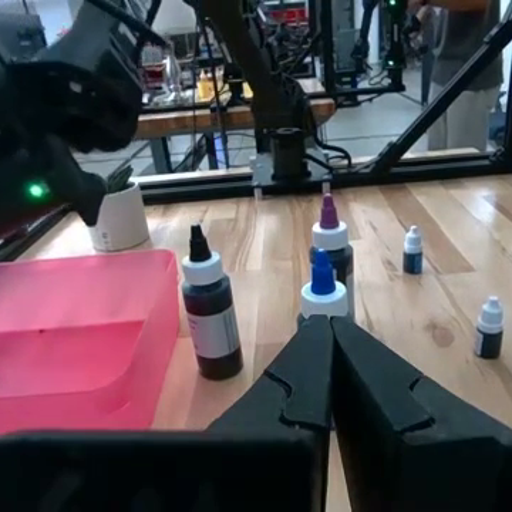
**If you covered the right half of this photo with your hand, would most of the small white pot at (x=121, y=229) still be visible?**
Yes.

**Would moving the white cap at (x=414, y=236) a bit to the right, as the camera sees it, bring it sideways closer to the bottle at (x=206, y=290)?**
No.

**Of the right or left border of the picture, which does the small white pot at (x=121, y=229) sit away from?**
Right.

